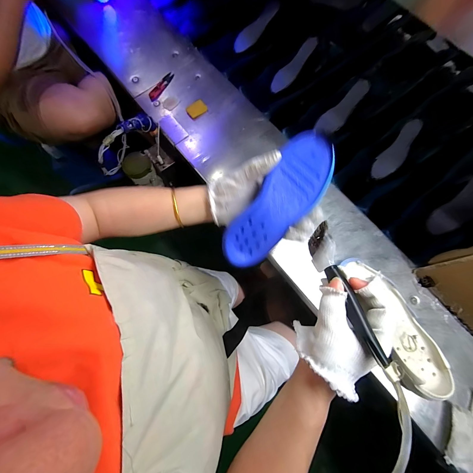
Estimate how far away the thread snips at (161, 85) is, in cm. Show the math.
Endpoints: (171, 72), (150, 100)
Physical size ≈ 9.6 cm
Size in pixels = sqrt((171 - 150)^2 + (100 - 72)^2) = 35 px
Focal length ≈ 240 px
Distance from the camera = focal length * physical size / size in pixels = 240 * 9.6 / 35 = 65.8 cm
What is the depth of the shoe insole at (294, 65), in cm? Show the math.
Endpoints: (318, 40), (271, 91)
Physical size ≈ 20.5 cm
Size in pixels = sqrt((318 - 271)^2 + (91 - 40)^2) = 69 px
Distance from the camera = focal length * physical size / size in pixels = 240 * 20.5 / 69 = 71.3 cm
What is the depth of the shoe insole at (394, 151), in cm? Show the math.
Endpoints: (422, 120), (372, 178)
Physical size ≈ 20.1 cm
Size in pixels = sqrt((422 - 372)^2 + (178 - 120)^2) = 77 px
Distance from the camera = focal length * physical size / size in pixels = 240 * 20.1 / 77 = 62.6 cm
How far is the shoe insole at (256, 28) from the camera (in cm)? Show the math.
Endpoints: (279, 5), (234, 51)
Physical size ≈ 20.1 cm
Size in pixels = sqrt((279 - 234)^2 + (51 - 5)^2) = 64 px
Distance from the camera = focal length * physical size / size in pixels = 240 * 20.1 / 64 = 75.4 cm
